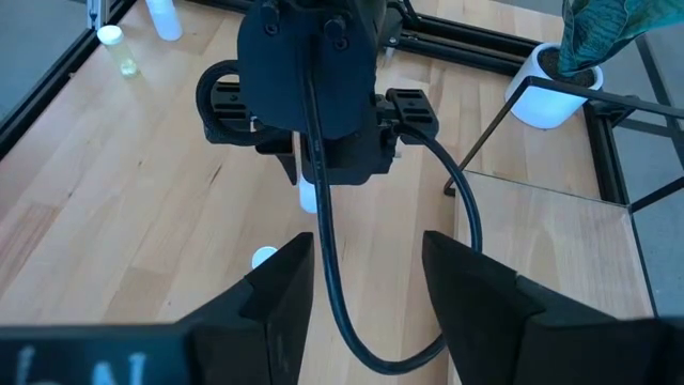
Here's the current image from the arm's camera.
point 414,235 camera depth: 39 centimetres
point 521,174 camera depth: 45 centimetres
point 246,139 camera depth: 25 centimetres
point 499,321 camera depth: 7 centimetres
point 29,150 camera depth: 40 centimetres
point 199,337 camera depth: 4 centimetres
